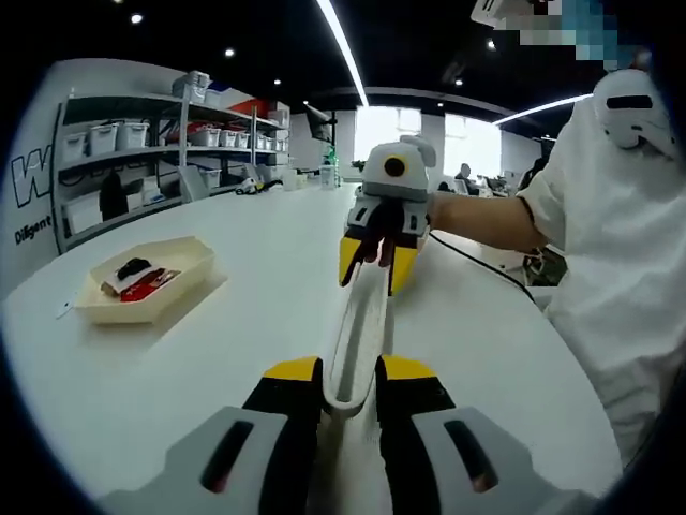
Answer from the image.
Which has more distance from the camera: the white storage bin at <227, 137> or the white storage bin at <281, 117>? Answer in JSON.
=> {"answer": "white storage bin at <281, 117>"}
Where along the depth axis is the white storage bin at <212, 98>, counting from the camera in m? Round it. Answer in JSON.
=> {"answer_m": 1.93}
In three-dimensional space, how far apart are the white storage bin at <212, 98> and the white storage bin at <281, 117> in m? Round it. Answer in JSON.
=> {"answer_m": 2.25}
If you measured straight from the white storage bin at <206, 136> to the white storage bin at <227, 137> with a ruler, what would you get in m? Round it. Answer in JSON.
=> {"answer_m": 0.38}
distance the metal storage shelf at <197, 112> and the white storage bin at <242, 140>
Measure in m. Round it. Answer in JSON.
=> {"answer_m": 0.93}
